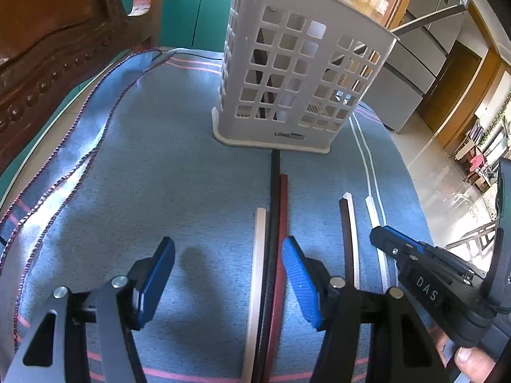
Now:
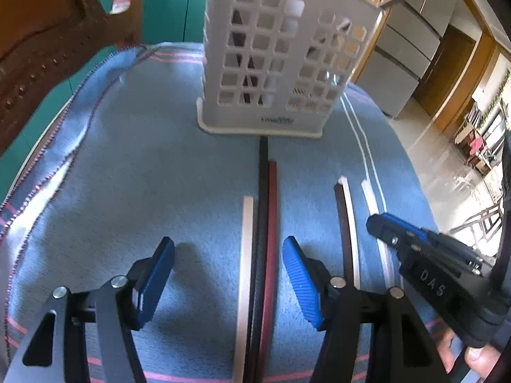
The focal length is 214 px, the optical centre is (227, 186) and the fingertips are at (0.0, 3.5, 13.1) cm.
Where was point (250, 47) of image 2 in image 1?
[272, 65]
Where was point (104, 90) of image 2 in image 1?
[122, 93]
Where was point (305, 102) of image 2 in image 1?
[317, 120]
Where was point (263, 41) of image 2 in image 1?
[284, 61]
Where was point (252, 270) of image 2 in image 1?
[263, 277]
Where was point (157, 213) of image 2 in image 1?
[175, 219]
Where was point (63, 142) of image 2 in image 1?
[78, 142]
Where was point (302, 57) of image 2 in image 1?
[319, 77]
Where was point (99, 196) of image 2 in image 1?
[117, 199]
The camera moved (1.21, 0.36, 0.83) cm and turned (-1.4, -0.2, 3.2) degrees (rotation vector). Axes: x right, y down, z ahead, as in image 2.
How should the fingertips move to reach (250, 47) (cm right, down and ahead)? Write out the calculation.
Match in image 1: (272, 65)
Lens distortion: too large to triangulate
Depth by eye ≈ 12.9 cm
Right of the camera ≈ 1.7 cm
Down from the camera ≈ -10.0 cm
Offset = (right, down, depth) − fingertips = (1.7, -10.0, 12.9) − (0.0, 3.5, 13.1) = (1.7, -13.5, -0.2) cm
Between the fingers? no
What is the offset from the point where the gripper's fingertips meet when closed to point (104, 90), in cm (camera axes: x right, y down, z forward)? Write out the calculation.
Match in image 1: (122, 93)
Lens distortion: too large to triangulate
Depth by eye ≈ 17.3 cm
Right of the camera ≈ -12.3 cm
Down from the camera ≈ -9.7 cm
Offset = (right, down, depth) − fingertips = (-12.3, -9.7, 17.3) − (0.0, 3.5, 13.1) = (-12.3, -13.2, 4.2) cm
Between the fingers? no
